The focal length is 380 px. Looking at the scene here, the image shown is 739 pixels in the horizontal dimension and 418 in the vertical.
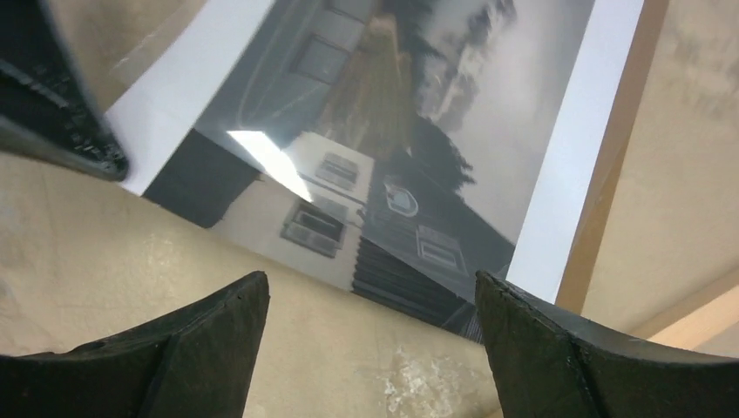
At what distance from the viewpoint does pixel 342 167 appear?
256mm

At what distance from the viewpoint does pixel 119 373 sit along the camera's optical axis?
0.062 meters

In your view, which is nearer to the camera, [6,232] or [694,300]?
[6,232]

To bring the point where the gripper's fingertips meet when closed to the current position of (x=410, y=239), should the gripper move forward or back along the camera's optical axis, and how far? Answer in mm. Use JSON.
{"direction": "forward", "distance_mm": 107}

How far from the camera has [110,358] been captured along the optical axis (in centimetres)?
6.1

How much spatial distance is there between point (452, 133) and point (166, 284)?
21.6 cm

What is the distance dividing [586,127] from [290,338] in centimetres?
26.3

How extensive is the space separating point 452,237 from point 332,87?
0.439 feet

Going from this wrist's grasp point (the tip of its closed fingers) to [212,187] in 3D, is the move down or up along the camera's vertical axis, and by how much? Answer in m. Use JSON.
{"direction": "up", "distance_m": 0.042}

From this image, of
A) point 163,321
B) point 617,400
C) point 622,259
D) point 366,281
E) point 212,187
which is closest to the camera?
point 617,400

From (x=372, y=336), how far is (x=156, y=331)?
177mm

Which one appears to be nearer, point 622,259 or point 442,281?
point 442,281

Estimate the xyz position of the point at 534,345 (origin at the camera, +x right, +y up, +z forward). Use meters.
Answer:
(0.040, -0.033, 0.095)

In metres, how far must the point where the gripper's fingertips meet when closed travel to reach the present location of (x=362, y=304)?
0.106

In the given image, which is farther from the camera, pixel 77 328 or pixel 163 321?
pixel 77 328

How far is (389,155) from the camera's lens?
263 millimetres

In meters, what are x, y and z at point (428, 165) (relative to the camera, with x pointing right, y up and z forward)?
(0.036, 0.034, 0.265)

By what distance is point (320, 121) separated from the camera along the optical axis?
10.19 inches

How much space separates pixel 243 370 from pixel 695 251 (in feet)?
1.083

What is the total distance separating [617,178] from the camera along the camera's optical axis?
0.285 m

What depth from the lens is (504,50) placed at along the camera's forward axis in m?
0.288

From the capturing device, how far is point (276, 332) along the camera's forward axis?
24.0 cm

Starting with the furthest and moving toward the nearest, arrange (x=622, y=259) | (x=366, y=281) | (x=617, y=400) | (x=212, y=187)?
(x=622, y=259) → (x=366, y=281) → (x=212, y=187) → (x=617, y=400)

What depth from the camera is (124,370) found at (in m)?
0.063

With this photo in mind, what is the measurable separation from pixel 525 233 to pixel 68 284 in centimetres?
29.8

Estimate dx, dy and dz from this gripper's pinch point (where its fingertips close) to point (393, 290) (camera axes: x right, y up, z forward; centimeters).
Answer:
(1.3, -2.4, 10.1)

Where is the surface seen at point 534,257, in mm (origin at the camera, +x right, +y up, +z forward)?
(111, -30, 264)
